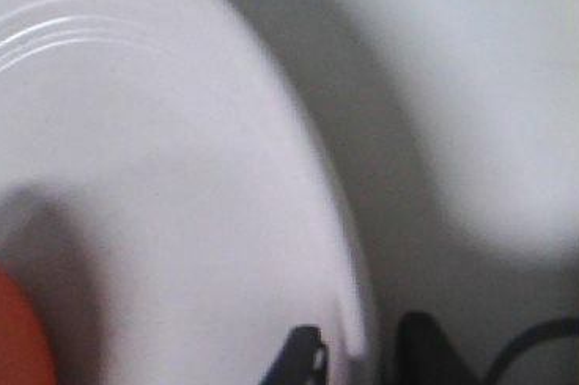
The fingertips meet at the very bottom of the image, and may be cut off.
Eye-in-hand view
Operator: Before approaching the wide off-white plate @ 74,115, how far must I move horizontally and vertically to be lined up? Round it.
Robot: The offset is 6 cm to the left and 2 cm up.
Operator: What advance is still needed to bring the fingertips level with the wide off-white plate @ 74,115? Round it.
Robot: Around 6 cm to go.
